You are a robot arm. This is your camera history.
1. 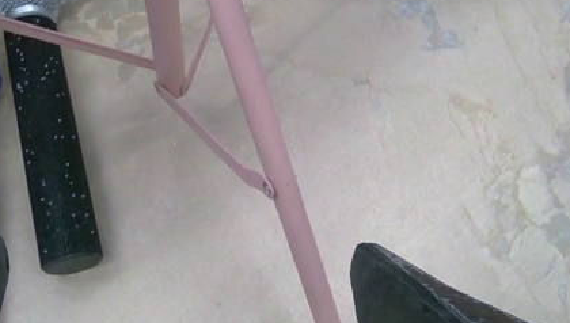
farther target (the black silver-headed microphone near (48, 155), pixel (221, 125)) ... pixel (221, 125)
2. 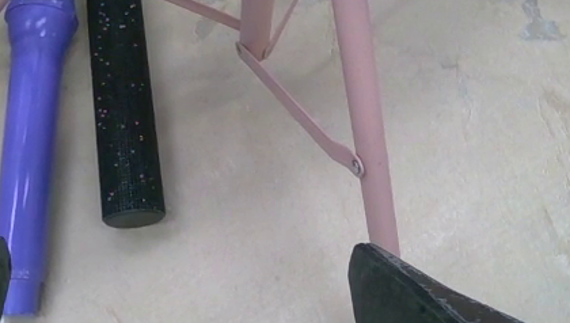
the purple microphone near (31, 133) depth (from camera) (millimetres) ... 351
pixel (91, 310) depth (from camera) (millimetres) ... 345
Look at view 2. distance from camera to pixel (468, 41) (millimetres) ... 448
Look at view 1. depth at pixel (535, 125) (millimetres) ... 454
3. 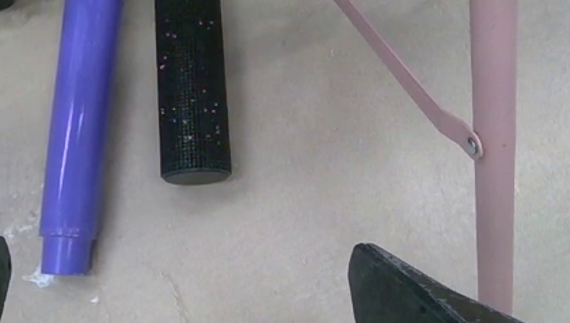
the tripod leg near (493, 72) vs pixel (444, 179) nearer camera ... tripod leg near (493, 72)
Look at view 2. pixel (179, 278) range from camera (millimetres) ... 359
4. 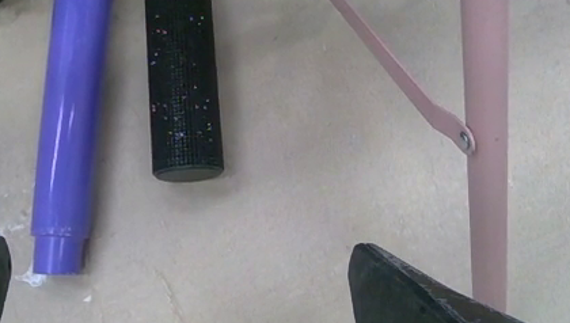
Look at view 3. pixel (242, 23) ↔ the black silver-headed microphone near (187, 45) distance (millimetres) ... 55
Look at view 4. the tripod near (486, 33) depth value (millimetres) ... 187
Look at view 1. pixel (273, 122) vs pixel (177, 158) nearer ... pixel (273, 122)
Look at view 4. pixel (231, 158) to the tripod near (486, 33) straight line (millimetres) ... 181
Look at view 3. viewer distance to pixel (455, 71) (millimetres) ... 357
